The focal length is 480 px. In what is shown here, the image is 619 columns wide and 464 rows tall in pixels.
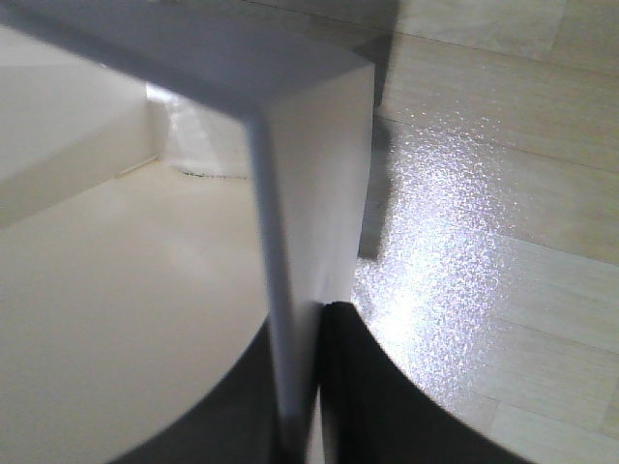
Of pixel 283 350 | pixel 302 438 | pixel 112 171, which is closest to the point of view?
pixel 283 350

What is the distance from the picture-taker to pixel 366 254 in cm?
77.7

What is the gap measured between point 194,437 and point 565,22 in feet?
2.587

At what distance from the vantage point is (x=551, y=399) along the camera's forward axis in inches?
28.75

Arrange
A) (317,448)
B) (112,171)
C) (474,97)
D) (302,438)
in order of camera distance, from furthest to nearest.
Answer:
(474,97) → (112,171) → (317,448) → (302,438)

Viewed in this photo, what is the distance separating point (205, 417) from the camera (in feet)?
0.232

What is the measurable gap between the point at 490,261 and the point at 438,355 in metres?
0.171

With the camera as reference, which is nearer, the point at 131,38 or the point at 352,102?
the point at 131,38

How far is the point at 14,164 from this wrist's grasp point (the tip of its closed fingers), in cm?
38.7

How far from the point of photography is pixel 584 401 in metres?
0.721

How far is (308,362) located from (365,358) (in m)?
0.026

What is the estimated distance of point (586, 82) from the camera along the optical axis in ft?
2.248

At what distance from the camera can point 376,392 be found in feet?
0.253

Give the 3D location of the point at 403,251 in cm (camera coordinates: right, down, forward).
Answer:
(14.8, 5.9, 76.3)

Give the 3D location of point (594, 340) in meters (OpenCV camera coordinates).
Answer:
(0.418, 0.186, 0.711)

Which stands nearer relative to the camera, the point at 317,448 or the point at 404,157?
the point at 317,448

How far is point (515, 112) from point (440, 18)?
17.9 cm

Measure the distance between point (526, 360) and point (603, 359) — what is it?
4.14 inches

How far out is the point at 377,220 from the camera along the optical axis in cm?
76.7

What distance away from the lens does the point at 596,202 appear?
69.5 centimetres

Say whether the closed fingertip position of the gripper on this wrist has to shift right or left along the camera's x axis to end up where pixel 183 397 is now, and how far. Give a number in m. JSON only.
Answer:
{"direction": "left", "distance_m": 0.053}

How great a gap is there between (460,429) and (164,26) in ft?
0.269

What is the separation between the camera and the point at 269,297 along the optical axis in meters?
0.071

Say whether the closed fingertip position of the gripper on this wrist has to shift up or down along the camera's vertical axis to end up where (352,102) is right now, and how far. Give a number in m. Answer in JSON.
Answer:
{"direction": "up", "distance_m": 0.061}

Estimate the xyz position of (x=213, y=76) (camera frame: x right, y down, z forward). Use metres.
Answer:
(-0.013, -0.019, 0.064)

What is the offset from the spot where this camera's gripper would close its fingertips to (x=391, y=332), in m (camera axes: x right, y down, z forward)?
(0.130, 0.160, 0.656)

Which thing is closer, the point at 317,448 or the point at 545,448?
the point at 317,448
